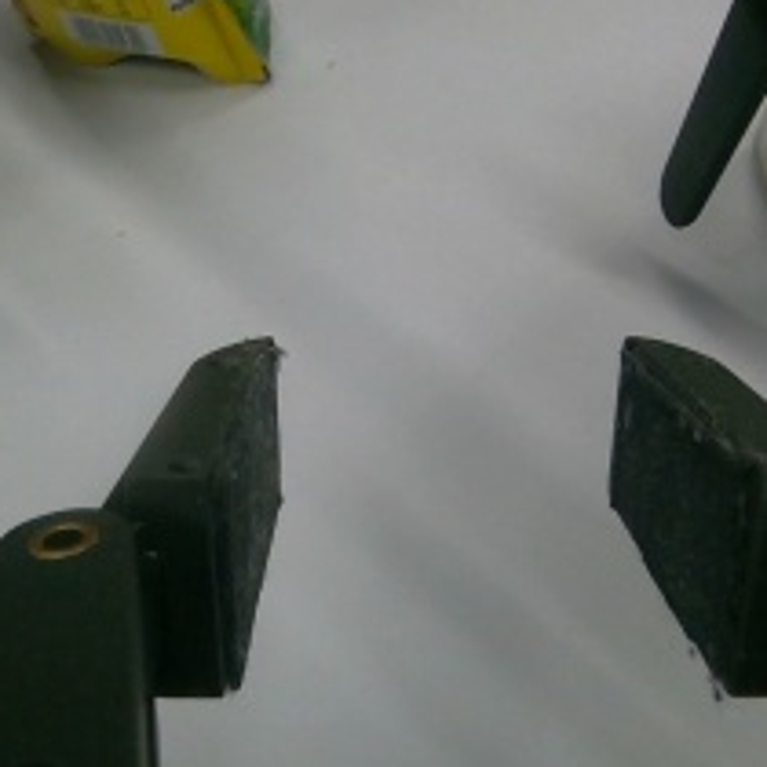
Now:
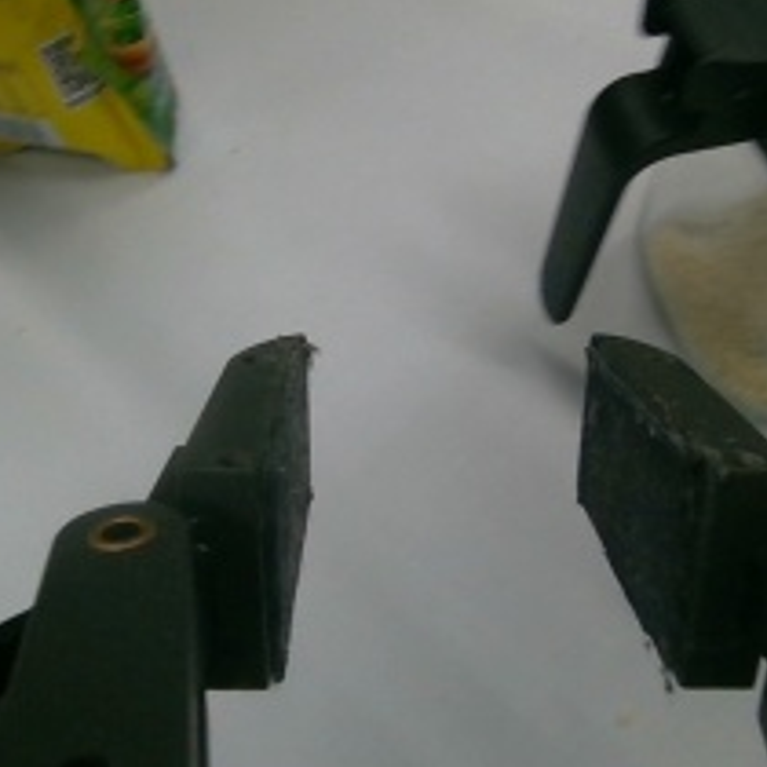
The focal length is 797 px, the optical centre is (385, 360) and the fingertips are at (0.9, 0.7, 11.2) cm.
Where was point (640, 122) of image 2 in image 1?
out of view
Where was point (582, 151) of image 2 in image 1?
[726, 34]
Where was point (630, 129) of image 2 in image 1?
out of view
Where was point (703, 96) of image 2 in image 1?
out of view
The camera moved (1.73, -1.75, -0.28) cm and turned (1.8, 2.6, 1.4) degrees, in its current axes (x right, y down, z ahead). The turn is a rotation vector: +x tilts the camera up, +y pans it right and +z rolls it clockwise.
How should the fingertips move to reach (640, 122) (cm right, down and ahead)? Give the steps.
Match in image 1: out of view, so can't triangulate
Depth ≈ 14.1 cm
Right of the camera = (x - centre x) * depth / focal length = (640 - 385) * 14.1 / 797 = 4.5 cm
Down from the camera = (y - centre y) * depth / focal length = (122 - 360) * 14.1 / 797 = -4.2 cm
From the fingertips = (right, down, depth) - fingertips = (4.5, -4.2, 14.1) - (0.9, 0.7, 11.2) = (3.6, -4.9, 2.9) cm
Between the fingers? no
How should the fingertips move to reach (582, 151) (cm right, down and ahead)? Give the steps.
Match in image 1: (726, 34)
Lens distortion: small
With the camera's turn undone = (726, 34) rotated by (-1.8, -2.6, -1.4) degrees = (673, 61)
Parallax in x = 673 - 582 = 91 px
Pixels from centre = 673 - 385 = 288 px
Depth = (focal length * move right - pixels from centre * move ahead) / parallax = (797 * 1.73 - 288 * (-0.28)) / 91 = (1378.81 - (-80.64)) / 91 = 1459.45 / 91 = 16.0 cm
Right of the camera = (x - centre x) * depth / focal length = (582 - 385) * 16.0 / 797 = 4.0 cm
Down from the camera = (y - centre y) * depth / focal length = (151 - 360) * 16.0 / 797 = -4.2 cm
From the fingertips = (right, down, depth) - fingertips = (4.0, -4.2, 16.0) - (0.9, 0.7, 11.2) = (3.1, -4.9, 4.8) cm
Between the fingers? no
